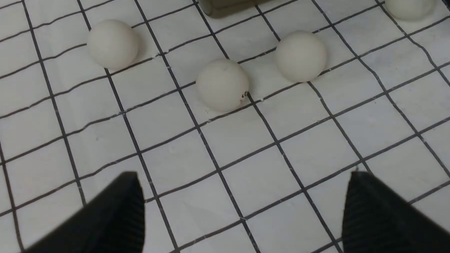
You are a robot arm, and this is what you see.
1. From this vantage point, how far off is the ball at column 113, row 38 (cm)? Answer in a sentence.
From where the picture was taken, the ball at column 113, row 38 is about 36.0 cm away.
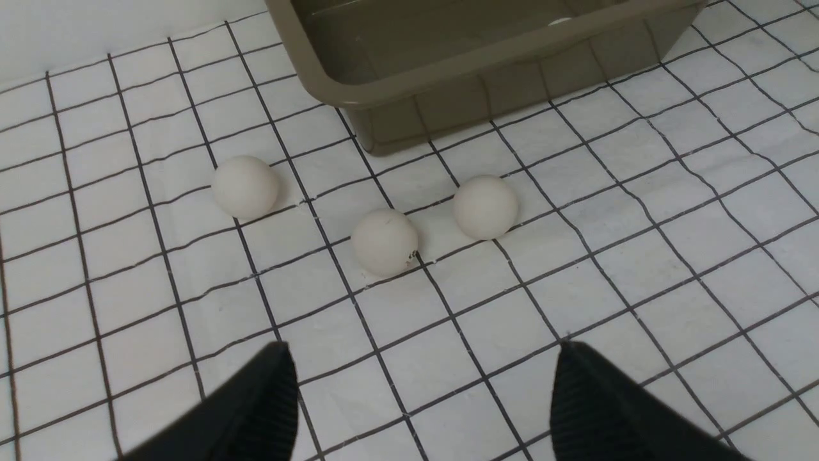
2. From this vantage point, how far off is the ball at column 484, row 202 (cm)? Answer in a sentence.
From where the picture was taken, the ball at column 484, row 202 is about 34.4 cm away.
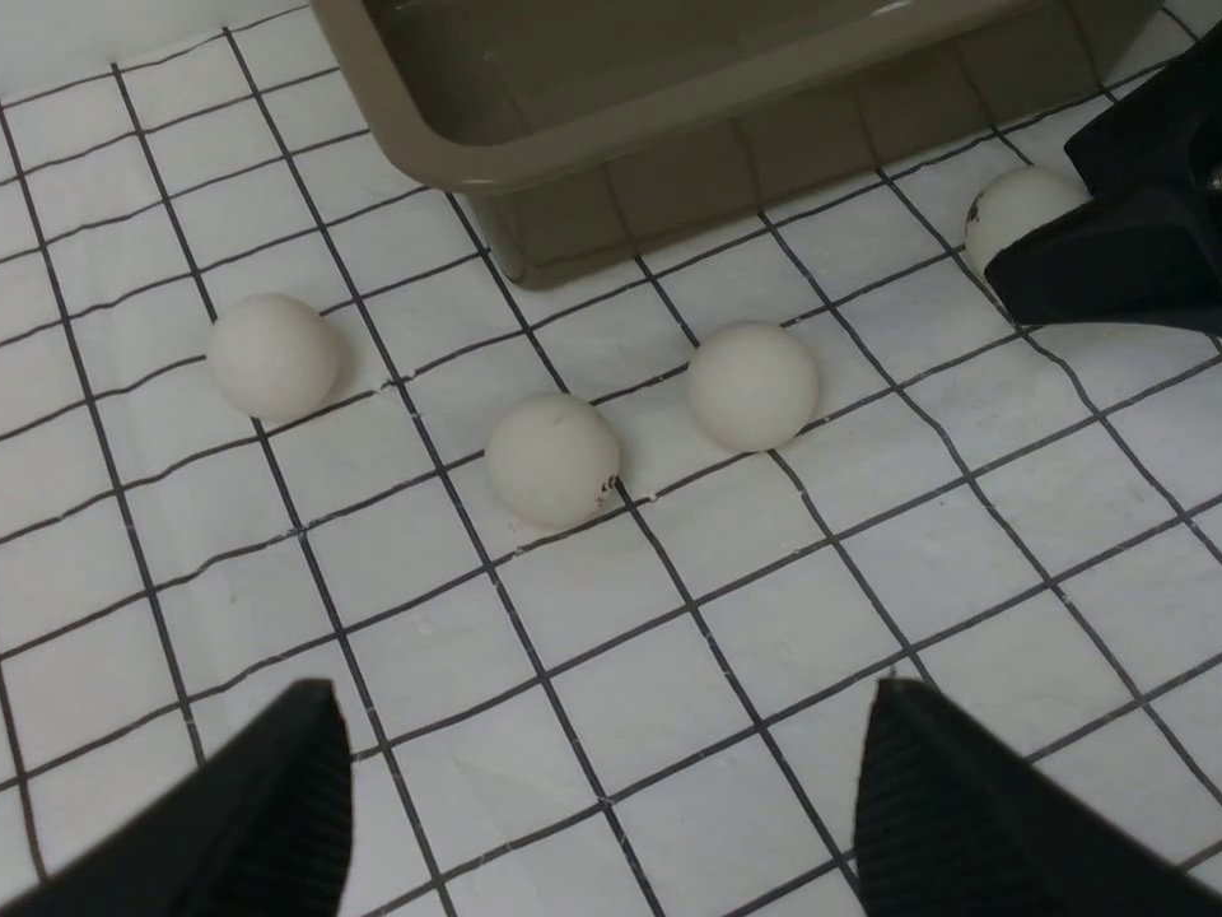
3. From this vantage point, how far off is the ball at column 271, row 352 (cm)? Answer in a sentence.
From where the picture was taken, the ball at column 271, row 352 is about 36.0 cm away.
